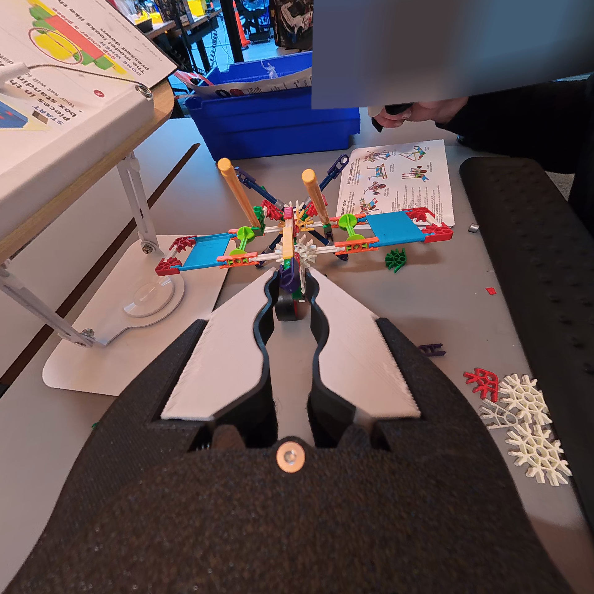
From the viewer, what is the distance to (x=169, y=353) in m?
0.080

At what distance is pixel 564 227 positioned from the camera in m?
0.272

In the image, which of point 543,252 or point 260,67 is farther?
point 260,67

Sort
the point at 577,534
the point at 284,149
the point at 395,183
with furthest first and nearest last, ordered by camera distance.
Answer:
the point at 284,149, the point at 395,183, the point at 577,534

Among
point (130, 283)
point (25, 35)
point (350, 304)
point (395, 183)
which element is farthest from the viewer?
point (395, 183)

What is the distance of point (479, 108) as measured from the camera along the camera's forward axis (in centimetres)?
35.6

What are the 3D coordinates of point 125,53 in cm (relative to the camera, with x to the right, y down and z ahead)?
(-15.8, -22.4, 23.0)

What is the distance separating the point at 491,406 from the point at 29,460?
395 millimetres

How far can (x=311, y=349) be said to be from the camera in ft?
0.814

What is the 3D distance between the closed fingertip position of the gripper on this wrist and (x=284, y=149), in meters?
0.416

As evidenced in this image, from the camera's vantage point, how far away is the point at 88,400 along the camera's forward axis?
9.62 inches

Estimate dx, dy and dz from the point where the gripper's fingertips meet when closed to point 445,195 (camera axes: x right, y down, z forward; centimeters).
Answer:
(19.7, -12.0, 18.0)

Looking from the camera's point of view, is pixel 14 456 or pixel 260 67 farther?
pixel 260 67

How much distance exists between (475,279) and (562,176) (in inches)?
10.60

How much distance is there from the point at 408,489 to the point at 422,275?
272 mm

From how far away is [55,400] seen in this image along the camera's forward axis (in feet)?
0.815

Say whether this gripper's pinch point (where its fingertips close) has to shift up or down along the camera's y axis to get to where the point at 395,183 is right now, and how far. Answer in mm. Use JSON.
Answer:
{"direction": "up", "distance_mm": 151}

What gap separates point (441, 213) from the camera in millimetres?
320

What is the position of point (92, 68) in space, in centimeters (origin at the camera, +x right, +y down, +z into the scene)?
(-17.0, -19.0, 20.7)

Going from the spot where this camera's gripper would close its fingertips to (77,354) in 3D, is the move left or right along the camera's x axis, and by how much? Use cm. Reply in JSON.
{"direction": "left", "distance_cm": 23.9}

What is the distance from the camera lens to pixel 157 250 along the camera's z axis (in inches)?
13.30

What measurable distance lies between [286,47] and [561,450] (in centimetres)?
210.0

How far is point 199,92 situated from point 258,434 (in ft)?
1.646

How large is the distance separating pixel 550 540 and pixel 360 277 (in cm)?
23.7

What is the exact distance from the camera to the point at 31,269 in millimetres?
372

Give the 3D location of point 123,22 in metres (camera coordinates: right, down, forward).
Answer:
(-0.165, -0.261, 0.237)

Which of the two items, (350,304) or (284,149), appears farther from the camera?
(284,149)
